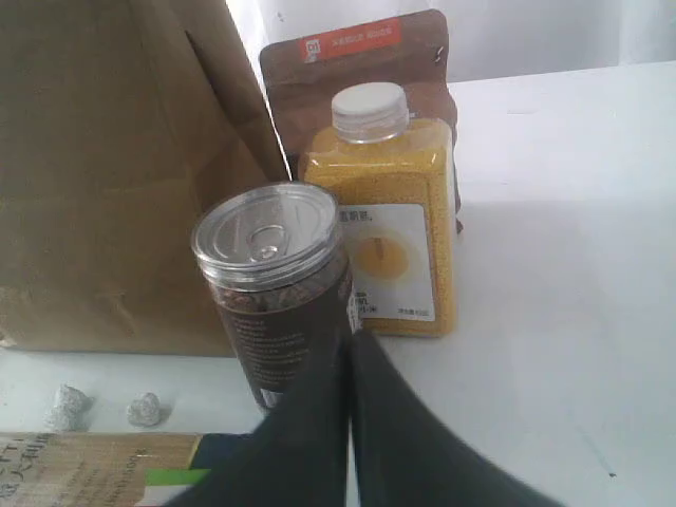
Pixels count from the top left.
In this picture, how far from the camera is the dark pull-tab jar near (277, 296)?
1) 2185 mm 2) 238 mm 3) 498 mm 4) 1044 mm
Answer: 2) 238 mm
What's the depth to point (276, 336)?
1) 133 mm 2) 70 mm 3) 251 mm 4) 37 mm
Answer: 3) 251 mm
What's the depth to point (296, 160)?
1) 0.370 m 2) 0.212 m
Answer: 1) 0.370 m
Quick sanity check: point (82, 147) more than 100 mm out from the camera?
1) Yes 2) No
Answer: 1) Yes
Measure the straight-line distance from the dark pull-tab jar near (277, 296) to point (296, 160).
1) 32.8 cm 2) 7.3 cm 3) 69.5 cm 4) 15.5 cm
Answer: 4) 15.5 cm
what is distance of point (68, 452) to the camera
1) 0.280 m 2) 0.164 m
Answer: 1) 0.280 m
